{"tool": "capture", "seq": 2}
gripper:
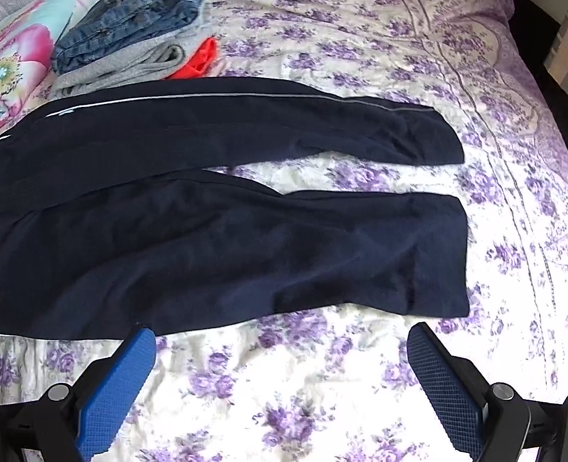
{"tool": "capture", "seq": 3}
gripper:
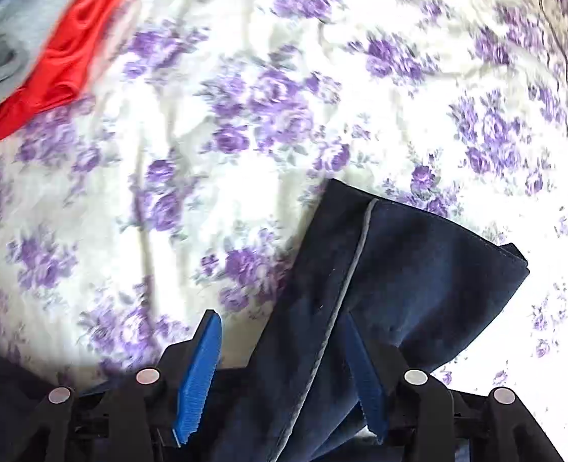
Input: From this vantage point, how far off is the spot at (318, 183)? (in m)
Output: Looks like 0.197 m.
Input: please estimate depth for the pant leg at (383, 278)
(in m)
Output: 0.185 m.
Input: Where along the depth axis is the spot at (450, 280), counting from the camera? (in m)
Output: About 0.188 m.
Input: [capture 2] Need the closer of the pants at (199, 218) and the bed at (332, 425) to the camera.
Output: The bed is closer to the camera.
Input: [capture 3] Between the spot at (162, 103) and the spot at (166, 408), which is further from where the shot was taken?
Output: My answer is the spot at (162, 103).
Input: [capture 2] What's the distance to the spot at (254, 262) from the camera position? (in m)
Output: I'd say 0.254 m.
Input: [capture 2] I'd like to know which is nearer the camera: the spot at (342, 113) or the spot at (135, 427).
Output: The spot at (135, 427) is closer.
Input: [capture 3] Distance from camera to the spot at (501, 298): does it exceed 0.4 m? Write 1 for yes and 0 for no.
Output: 0
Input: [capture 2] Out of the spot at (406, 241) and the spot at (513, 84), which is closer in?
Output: It looks like the spot at (406, 241) is nearer.
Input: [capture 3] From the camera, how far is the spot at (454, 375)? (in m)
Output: That's 0.196 m.
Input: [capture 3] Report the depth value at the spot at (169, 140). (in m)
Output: About 0.193 m.
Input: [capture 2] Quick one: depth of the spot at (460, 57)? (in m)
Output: Somewhere near 0.473 m.
